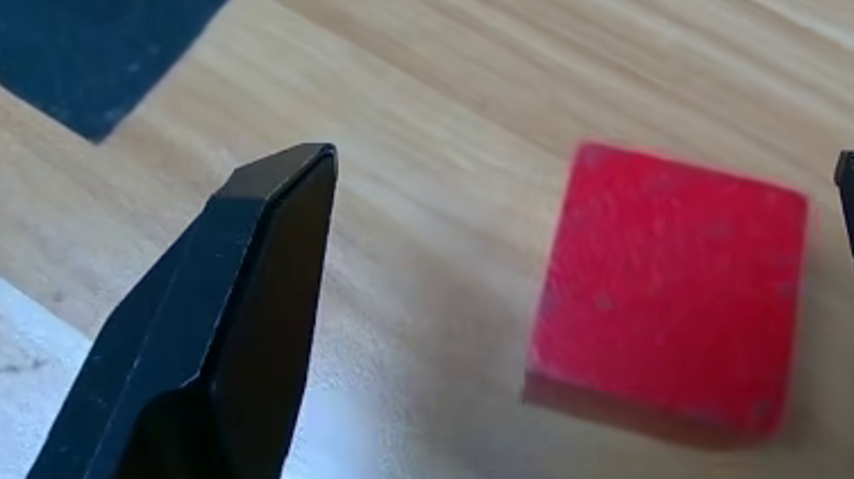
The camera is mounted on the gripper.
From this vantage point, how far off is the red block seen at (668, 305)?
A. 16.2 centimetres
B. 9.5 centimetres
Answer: A.
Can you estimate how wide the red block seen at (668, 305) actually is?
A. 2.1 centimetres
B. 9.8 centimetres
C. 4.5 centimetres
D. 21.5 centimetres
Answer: C.
